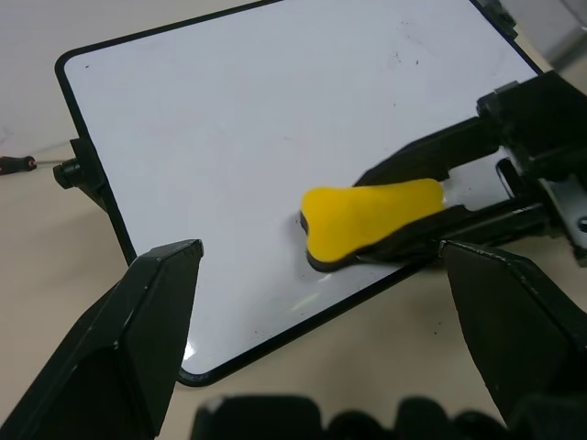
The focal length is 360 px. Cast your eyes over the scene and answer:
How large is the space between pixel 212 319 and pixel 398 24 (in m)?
0.216

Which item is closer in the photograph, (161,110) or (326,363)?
(326,363)

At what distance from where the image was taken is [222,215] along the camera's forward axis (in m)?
0.173

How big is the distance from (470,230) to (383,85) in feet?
0.376

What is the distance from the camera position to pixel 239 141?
18.9cm

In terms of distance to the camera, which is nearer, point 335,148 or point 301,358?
point 301,358

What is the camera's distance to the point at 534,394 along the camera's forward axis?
6.7cm

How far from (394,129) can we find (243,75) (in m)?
0.091

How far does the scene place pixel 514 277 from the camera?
0.073m

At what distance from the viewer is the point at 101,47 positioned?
20.6 centimetres

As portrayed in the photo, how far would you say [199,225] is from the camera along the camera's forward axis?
17.0cm

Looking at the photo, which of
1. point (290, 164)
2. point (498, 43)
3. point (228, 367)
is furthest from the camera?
point (498, 43)

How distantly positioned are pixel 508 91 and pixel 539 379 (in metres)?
0.111

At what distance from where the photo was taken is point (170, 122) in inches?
7.44

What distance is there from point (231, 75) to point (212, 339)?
14.3cm

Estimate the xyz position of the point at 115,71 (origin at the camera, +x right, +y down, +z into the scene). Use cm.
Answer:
(-9.8, -8.3, 19.7)

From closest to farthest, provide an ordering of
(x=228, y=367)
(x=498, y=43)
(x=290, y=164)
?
1. (x=228, y=367)
2. (x=290, y=164)
3. (x=498, y=43)

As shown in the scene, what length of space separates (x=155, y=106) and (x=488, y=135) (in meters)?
0.162

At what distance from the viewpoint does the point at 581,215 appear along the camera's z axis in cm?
11.9

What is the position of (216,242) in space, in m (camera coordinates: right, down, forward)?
(-0.035, 0.009, 0.168)

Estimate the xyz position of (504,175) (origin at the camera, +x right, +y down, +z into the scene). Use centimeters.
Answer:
(8.8, -2.0, 14.9)

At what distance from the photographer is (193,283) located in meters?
0.095

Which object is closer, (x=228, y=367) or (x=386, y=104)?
(x=228, y=367)
